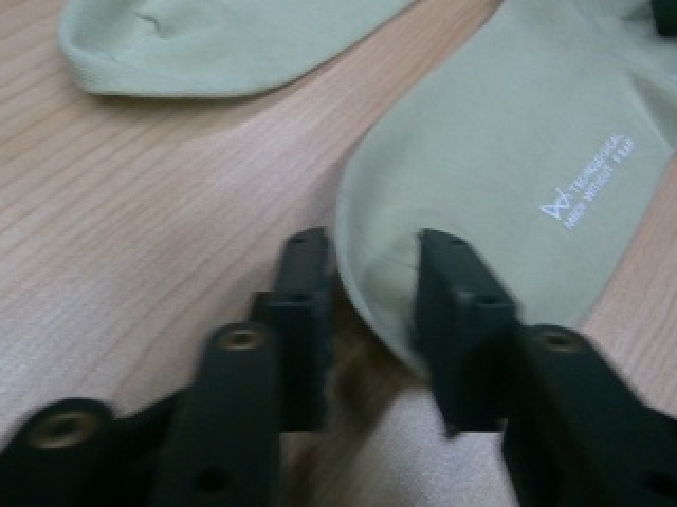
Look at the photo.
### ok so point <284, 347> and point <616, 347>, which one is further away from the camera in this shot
point <616, 347>

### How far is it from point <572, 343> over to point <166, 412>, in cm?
6.0 cm

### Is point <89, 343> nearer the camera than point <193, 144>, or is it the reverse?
point <89, 343>

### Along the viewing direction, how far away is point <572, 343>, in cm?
6.9 cm

